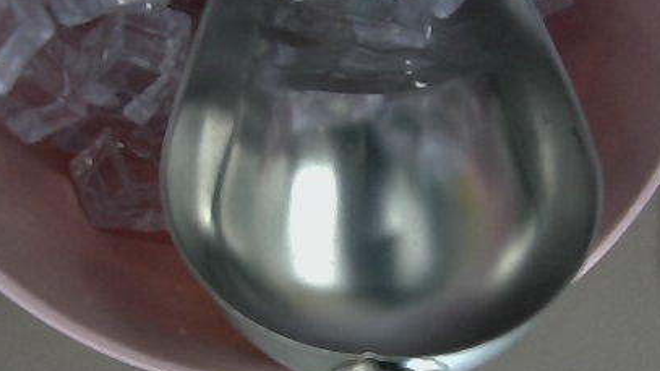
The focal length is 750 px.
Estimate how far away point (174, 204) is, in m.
0.146
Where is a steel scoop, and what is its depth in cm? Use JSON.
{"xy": [381, 206], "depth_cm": 13.4}
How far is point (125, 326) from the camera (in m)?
0.166
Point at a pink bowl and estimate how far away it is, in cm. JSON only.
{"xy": [641, 39], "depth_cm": 19.9}
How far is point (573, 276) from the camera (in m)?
0.138
